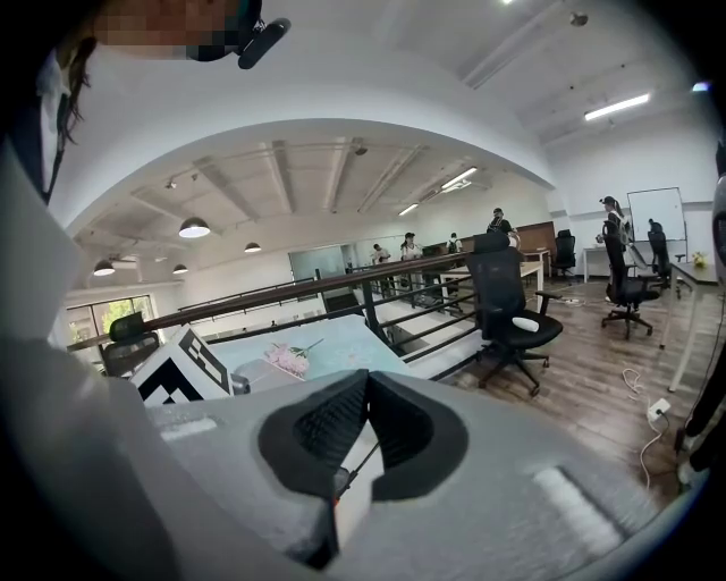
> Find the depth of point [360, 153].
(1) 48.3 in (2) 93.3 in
2
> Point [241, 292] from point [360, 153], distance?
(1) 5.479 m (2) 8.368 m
1
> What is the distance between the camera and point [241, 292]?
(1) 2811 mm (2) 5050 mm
2
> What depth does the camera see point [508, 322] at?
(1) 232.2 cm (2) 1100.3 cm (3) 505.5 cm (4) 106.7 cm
4
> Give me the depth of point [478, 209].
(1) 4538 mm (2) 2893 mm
1
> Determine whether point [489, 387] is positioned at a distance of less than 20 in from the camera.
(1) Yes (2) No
2
